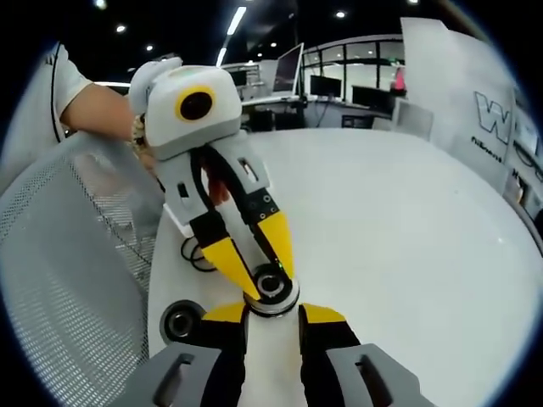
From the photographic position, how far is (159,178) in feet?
0.388

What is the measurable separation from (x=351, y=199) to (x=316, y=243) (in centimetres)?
10.2

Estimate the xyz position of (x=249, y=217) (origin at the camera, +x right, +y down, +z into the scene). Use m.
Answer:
(-0.017, 0.001, 0.126)

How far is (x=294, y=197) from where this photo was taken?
0.797 feet

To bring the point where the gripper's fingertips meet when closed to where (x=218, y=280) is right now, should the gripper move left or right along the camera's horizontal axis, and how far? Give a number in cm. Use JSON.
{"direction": "left", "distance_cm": 5.3}

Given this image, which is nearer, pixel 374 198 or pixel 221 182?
pixel 221 182

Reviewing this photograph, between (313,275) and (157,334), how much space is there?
148 millimetres

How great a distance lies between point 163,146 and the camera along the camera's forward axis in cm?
10.6

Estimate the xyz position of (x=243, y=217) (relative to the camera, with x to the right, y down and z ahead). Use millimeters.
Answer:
(-23, 2, 140)

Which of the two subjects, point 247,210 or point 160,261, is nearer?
point 247,210

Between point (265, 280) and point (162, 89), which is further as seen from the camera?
point (265, 280)

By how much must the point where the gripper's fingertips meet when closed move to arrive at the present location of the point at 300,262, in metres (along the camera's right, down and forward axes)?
(0.021, -0.018, 0.035)

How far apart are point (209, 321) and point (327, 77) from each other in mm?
2828

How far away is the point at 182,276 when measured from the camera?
0.489ft

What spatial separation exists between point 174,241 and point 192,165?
102 millimetres

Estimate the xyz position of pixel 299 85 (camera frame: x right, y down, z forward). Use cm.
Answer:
(10.0, -50.0, 54.9)

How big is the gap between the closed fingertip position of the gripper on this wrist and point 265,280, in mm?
17

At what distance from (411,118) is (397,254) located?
1.711 m

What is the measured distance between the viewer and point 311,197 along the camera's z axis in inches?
9.51

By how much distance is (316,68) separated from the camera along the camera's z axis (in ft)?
10.502

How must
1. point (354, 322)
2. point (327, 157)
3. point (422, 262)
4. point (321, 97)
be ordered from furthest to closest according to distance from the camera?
1. point (321, 97)
2. point (327, 157)
3. point (422, 262)
4. point (354, 322)

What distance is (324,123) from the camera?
75.26 inches

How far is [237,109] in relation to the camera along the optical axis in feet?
0.389

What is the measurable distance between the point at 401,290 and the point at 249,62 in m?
5.882

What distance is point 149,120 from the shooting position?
3.33 inches

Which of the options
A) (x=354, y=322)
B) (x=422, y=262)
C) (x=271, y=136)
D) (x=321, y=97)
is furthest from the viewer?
(x=321, y=97)

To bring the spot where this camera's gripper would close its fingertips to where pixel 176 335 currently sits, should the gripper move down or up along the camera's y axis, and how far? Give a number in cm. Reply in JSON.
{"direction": "down", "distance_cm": 2.0}
